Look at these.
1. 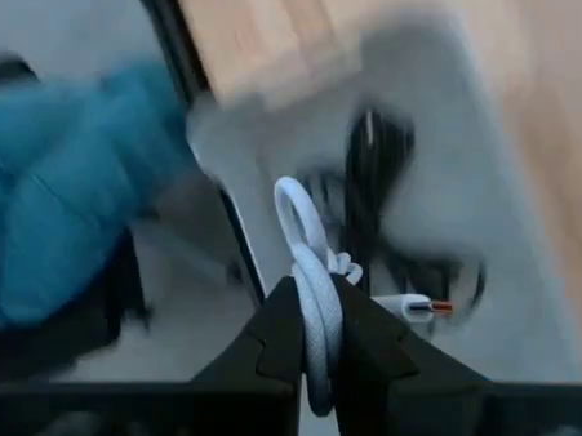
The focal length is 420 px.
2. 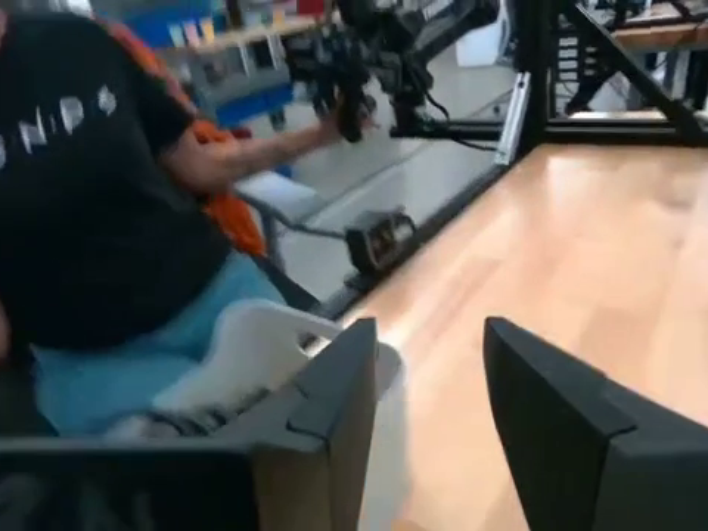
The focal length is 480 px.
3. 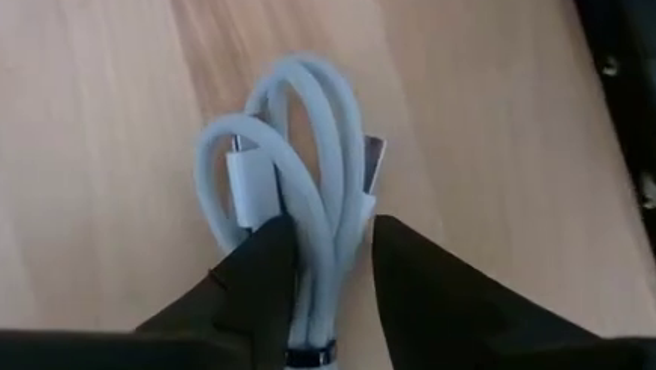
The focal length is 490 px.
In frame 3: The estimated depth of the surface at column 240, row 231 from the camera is 9.5 cm.
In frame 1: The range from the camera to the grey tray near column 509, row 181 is 24.4 cm.
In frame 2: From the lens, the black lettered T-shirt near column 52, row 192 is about 59.9 cm away.
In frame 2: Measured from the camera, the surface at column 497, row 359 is 9.7 cm away.
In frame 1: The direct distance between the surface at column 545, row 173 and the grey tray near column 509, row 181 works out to 1.8 cm.
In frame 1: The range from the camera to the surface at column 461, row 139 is 25.0 cm.
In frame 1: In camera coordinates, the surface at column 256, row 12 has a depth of 28.5 cm.
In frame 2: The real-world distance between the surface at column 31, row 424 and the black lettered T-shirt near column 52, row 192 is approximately 36.2 cm.
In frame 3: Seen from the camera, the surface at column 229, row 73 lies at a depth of 9.0 cm.
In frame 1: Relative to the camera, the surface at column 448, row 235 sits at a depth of 25.8 cm.
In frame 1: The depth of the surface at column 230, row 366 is 6.0 cm.
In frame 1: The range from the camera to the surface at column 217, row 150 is 23.3 cm.
